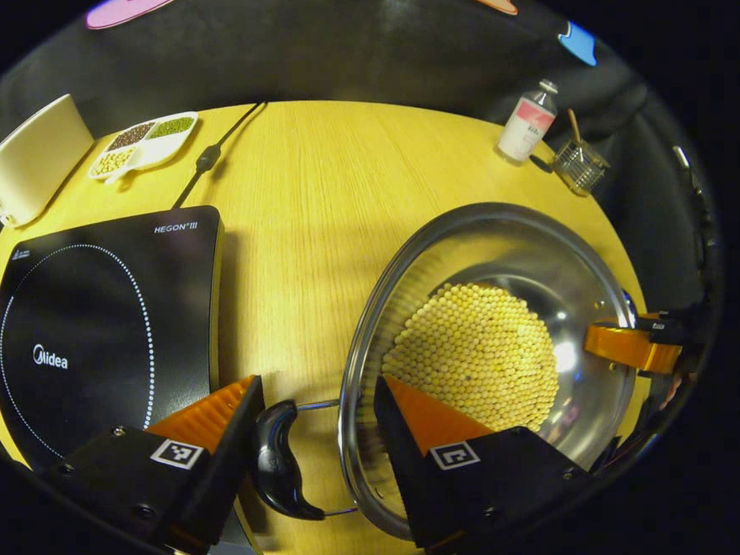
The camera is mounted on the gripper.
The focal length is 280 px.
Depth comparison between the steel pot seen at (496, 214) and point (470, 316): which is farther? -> Point (470, 316)
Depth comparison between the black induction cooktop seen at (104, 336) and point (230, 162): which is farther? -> Point (230, 162)
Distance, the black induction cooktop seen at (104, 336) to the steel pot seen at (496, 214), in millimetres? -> 243 mm
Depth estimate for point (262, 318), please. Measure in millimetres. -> 165 mm
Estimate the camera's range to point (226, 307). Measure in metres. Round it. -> 0.16 m
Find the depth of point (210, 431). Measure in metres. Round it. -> 0.08 m
